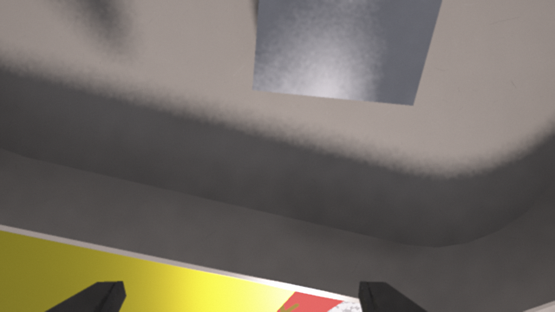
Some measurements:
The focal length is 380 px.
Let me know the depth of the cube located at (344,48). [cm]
9 centimetres
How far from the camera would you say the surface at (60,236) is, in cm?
12 centimetres
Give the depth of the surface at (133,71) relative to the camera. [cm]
13 centimetres
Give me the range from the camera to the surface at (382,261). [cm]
15 centimetres
